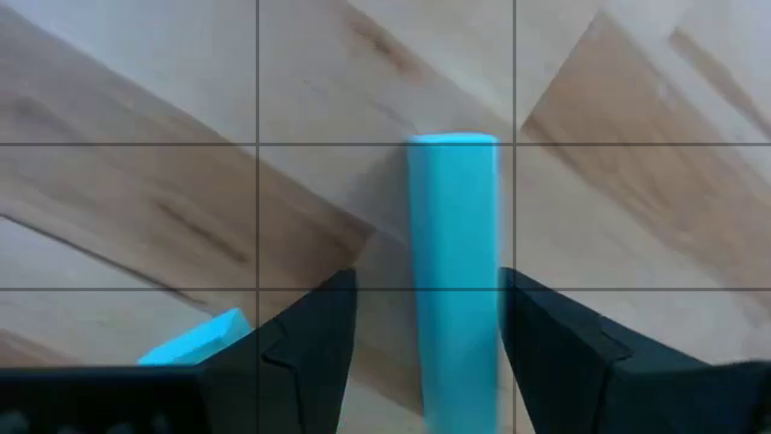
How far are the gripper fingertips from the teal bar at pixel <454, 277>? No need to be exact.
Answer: 2 cm
